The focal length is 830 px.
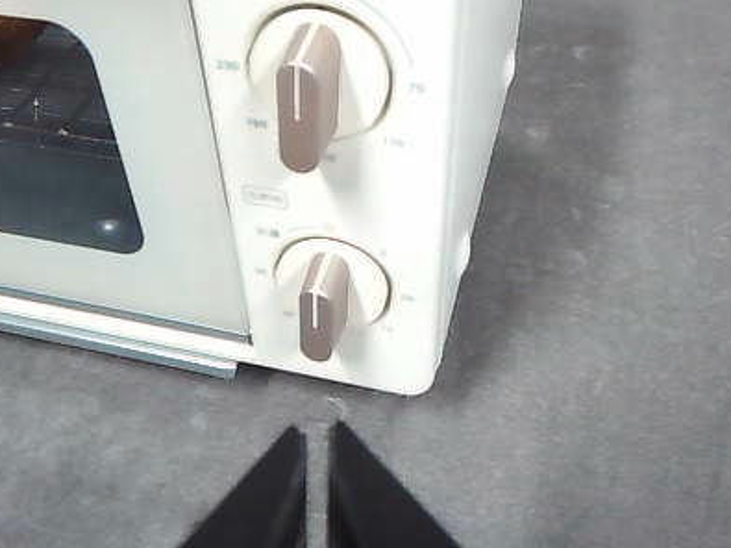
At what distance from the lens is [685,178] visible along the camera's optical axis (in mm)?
409

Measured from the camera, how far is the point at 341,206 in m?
0.233

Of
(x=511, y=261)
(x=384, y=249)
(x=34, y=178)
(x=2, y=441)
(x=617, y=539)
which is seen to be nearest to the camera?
(x=384, y=249)

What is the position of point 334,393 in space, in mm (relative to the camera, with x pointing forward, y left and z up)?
(324, 12, -46)

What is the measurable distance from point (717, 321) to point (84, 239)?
248 mm

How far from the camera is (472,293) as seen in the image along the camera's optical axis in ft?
1.178

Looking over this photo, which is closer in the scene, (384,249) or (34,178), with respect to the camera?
(384,249)

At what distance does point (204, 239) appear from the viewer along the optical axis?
0.262 m

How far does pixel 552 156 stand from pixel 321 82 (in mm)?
260

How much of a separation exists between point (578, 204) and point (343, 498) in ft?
1.062

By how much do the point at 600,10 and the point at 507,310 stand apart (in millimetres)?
262

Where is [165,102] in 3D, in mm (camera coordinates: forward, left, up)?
(225, 55, 47)

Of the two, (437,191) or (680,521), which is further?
(680,521)

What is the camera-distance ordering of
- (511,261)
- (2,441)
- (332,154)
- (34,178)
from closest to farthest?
(332,154) < (2,441) < (34,178) < (511,261)

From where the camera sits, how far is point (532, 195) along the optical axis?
40.3 centimetres

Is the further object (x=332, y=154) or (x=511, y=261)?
(x=511, y=261)

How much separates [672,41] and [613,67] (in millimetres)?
46

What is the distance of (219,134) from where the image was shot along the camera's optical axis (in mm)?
225

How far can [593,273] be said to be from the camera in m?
0.366

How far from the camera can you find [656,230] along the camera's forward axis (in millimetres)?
385

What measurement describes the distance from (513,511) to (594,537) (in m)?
0.027

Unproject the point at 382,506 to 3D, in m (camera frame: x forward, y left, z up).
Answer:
(0.094, -0.002, -0.026)

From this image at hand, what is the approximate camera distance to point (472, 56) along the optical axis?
0.735 feet
